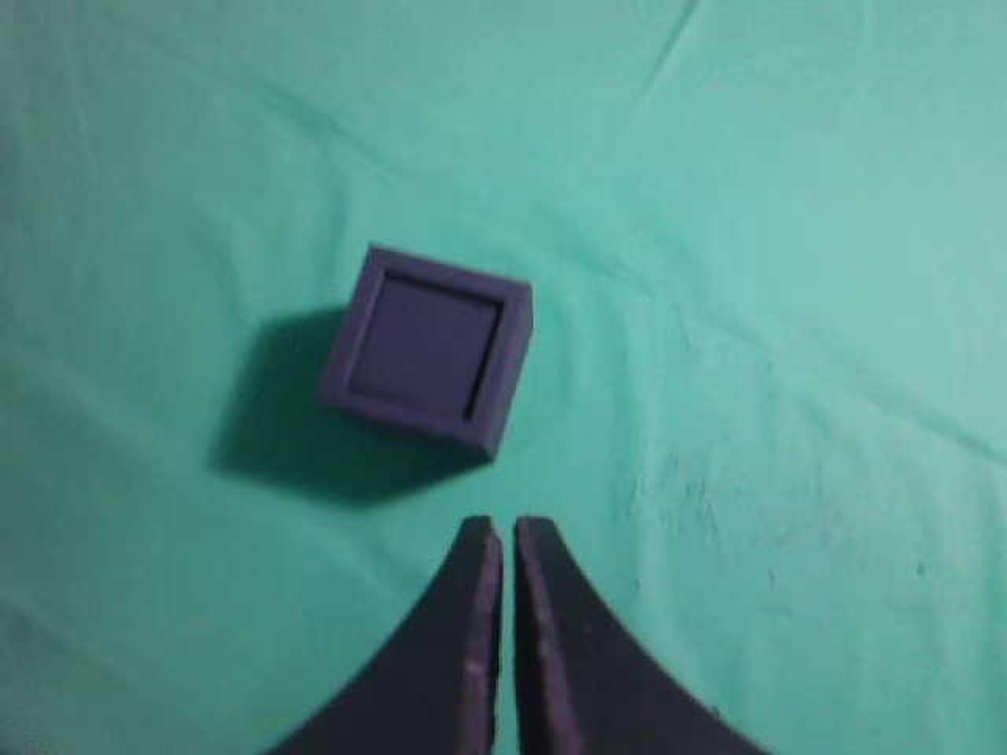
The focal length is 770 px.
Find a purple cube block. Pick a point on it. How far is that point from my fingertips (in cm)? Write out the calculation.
Where the fingertips would meet: pixel (499, 511), depth ≈ 12.1 cm
Purple cube block: pixel (431, 345), depth ≈ 36.0 cm
Forward = object depth - fingertip depth = 36.0 - 12.1 = 23.9 cm
Right of the fingertips ≈ -3.4 cm
Down from the fingertips ≈ -2.7 cm
Straight-line distance = √(forward² + right² + down²) = √(23.9² + (-3.4)² + (-2.7)²) = 24.3 cm
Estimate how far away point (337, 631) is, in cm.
40.5
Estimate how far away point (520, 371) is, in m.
0.428
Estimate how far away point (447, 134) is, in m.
0.482
